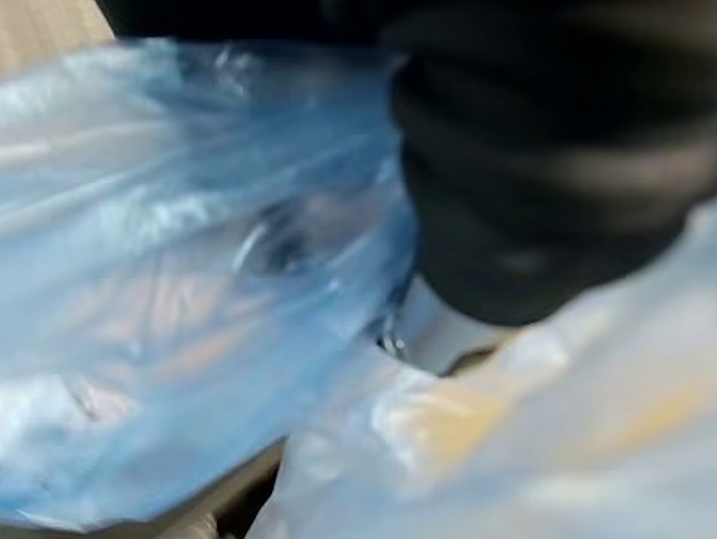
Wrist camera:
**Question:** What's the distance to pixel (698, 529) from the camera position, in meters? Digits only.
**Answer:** 0.131

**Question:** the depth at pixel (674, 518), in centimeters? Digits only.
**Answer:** 13.3

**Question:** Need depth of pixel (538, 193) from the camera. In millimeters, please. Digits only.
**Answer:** 61

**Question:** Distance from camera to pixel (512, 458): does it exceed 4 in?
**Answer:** Yes

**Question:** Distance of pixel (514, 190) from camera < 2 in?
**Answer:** No

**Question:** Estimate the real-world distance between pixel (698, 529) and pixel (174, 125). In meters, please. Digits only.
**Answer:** 0.174

